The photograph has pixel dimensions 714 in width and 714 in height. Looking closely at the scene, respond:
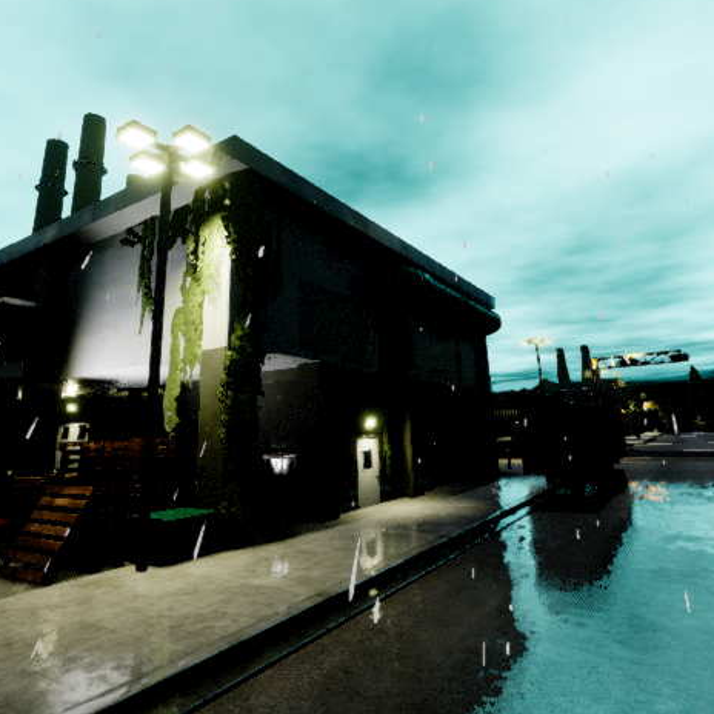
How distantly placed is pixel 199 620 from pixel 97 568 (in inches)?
195

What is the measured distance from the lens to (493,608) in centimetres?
856

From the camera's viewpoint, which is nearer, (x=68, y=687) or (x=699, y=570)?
(x=68, y=687)

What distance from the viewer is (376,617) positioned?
88.2 inches

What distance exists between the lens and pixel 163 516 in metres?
11.6

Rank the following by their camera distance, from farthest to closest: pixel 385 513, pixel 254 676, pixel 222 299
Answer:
1. pixel 385 513
2. pixel 222 299
3. pixel 254 676

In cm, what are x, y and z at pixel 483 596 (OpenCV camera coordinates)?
(225, 418, 919)

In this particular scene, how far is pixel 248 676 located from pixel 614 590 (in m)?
6.53

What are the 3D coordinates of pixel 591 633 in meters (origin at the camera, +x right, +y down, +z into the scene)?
(3.35, 3.88, 7.42)

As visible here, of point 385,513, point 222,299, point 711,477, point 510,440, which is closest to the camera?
point 222,299

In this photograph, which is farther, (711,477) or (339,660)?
(711,477)

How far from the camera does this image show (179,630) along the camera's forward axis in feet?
24.5

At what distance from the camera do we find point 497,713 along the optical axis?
18.2 ft

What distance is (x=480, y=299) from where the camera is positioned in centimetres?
2873

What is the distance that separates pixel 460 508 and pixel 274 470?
21.3 ft

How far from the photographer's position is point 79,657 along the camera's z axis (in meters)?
6.70

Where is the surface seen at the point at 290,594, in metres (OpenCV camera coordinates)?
(-1.14, 3.98, 8.85)

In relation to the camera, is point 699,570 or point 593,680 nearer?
point 593,680

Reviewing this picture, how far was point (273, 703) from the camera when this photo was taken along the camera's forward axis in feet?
19.4

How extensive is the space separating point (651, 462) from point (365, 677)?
37116 mm

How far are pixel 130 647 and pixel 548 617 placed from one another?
19.9 feet

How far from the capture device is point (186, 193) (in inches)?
578

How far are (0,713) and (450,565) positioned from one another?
819 centimetres
